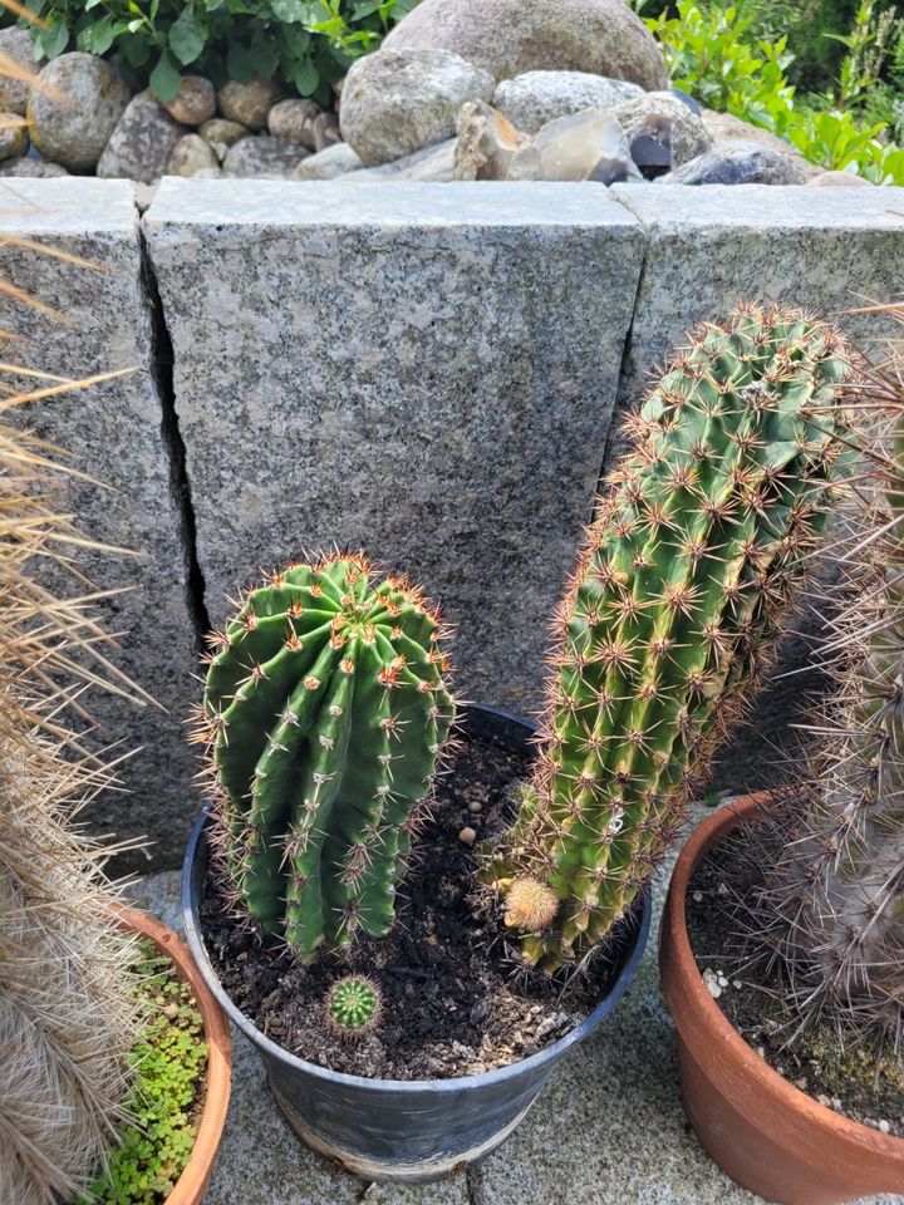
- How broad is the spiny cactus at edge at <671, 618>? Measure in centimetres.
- Probably around 10.4 centimetres.
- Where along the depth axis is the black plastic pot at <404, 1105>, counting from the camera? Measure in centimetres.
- 75.1 centimetres or so.
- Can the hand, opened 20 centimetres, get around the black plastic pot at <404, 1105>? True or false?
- false
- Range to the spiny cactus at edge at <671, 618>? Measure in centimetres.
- Looks like 70.9 centimetres.
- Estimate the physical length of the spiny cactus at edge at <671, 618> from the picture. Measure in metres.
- About 0.355 metres.
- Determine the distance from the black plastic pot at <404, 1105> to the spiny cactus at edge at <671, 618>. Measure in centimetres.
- roughly 29.2 centimetres
